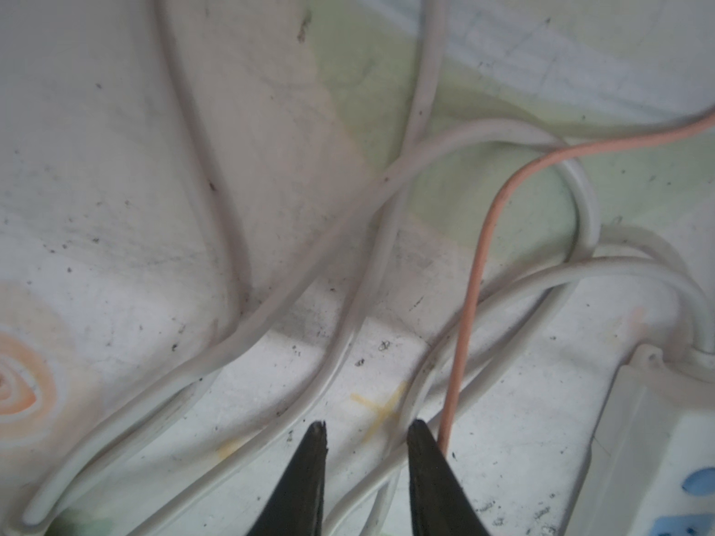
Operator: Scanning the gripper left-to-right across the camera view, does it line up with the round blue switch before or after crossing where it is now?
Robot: After
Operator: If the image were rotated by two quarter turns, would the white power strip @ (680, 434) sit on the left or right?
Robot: Left
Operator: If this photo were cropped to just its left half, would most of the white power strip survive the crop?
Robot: No
